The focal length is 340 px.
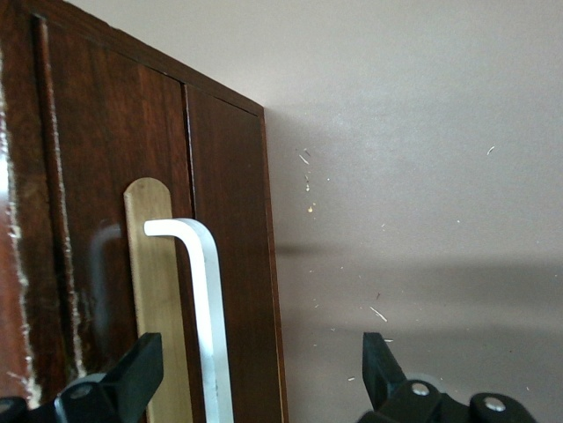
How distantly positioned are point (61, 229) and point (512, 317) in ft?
0.93

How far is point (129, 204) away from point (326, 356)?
0.730 feet

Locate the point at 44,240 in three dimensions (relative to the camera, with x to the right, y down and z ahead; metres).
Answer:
(-0.085, 0.009, 0.120)

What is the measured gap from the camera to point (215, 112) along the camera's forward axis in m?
0.23

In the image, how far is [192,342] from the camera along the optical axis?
0.18 metres

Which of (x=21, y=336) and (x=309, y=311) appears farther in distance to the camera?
(x=309, y=311)

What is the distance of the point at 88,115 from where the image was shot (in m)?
0.14

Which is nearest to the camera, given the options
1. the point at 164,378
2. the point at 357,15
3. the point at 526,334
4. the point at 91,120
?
the point at 91,120

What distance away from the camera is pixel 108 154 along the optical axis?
145 mm

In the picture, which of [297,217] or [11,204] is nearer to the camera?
[11,204]

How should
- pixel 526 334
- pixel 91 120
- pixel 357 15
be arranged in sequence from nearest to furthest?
pixel 91 120 → pixel 526 334 → pixel 357 15

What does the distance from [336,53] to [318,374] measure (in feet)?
0.90

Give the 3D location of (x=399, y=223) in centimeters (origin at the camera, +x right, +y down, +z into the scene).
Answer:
(9.1, 0.6, 26.9)

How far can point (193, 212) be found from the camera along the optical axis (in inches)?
7.88

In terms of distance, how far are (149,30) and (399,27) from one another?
0.25m

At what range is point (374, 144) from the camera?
27.2 cm

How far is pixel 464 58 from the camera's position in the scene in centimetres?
24.4

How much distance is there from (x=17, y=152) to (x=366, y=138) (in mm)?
227

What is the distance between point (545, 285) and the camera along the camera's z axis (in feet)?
0.77

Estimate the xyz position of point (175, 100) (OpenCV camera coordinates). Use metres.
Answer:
(-0.062, -0.065, 0.192)

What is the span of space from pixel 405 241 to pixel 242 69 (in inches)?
8.23

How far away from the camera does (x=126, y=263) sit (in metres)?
0.15

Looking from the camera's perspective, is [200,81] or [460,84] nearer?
[200,81]
